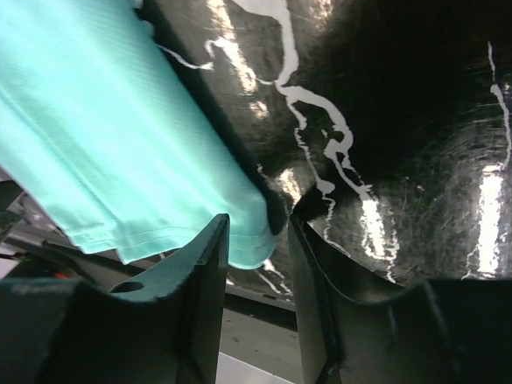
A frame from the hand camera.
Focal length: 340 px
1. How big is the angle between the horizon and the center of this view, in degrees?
35
